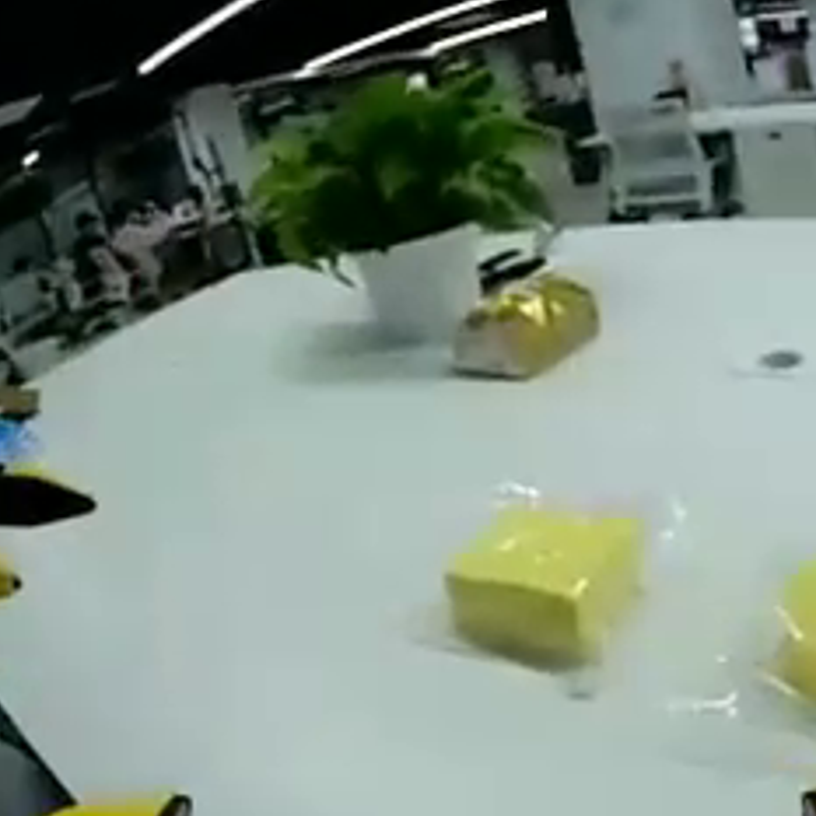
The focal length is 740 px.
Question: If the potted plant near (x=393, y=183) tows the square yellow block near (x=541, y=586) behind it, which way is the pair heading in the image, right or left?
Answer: left

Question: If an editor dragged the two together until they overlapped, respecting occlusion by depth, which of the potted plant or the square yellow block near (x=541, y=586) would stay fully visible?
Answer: the square yellow block

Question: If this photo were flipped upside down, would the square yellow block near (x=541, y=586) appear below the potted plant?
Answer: no

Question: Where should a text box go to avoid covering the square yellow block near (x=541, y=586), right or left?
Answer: left

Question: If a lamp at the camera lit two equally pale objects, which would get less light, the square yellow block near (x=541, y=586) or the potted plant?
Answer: the potted plant

